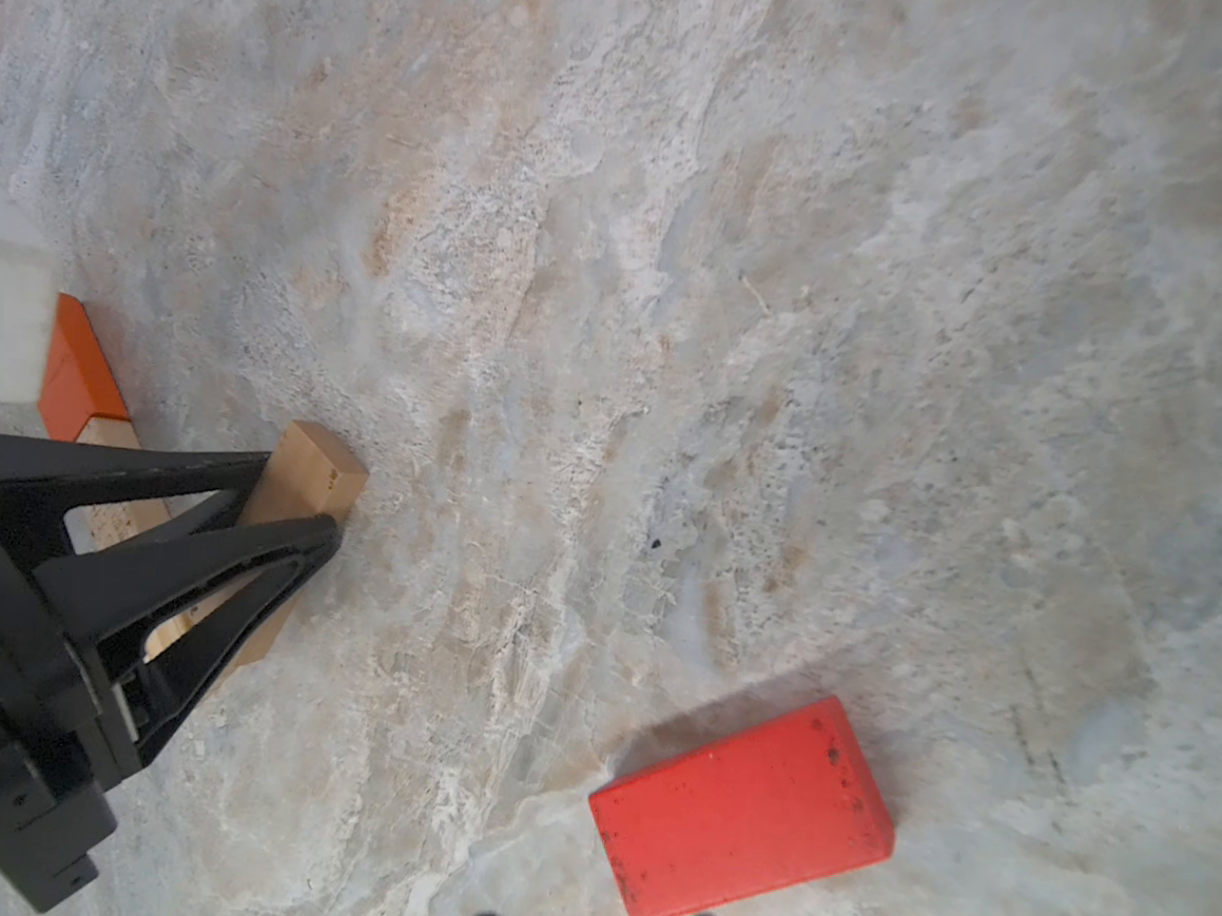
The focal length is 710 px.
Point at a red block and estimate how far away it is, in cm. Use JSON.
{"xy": [740, 811], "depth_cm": 15.2}
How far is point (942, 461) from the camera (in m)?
0.148
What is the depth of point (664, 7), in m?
0.175
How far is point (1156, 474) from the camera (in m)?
0.132
